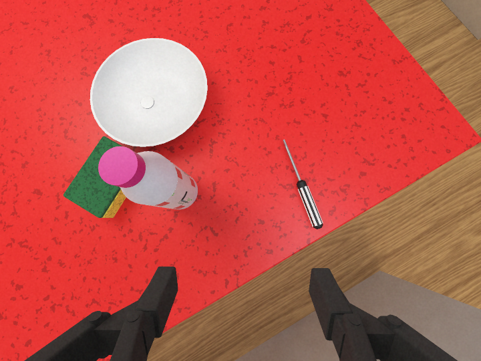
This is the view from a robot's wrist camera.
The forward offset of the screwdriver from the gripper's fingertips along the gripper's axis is 176 millimetres.
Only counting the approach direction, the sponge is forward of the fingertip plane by 171 millimetres.
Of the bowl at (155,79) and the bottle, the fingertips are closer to the bottle.
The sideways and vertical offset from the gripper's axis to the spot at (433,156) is 264 millimetres right and 24 millimetres up.
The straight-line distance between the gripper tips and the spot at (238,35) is 369 millimetres.
